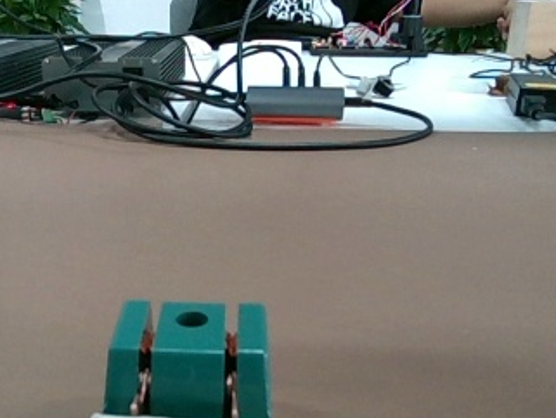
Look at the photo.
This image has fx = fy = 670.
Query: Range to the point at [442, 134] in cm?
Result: That's 61.2 centimeters.
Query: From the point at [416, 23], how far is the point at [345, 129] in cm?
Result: Somewhere around 71.3 centimeters.
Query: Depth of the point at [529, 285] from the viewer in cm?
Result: The depth is 32.8 centimeters.
